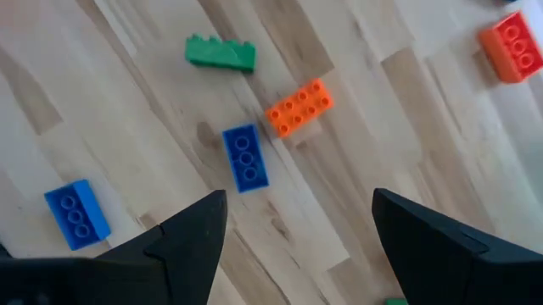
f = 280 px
(1) If someone pokes the left side of the green block seen at 215,53 from the camera's perspective, does it slide closer or farther with respect to the blue block seen at 74,207?
Solution: farther
(2) After turning the printed photo 360 degrees, which side of the green block seen at 215,53 is the orange-red block seen at 310,102 on, left or right?
Solution: right
(3) If a robot mixed up left and right and fetched what it thought was the left one of the orange-red block seen at 310,102 and the blue block seen at 74,207 in this image, which would it bring, the blue block seen at 74,207 or the orange-red block seen at 310,102?
Solution: the orange-red block
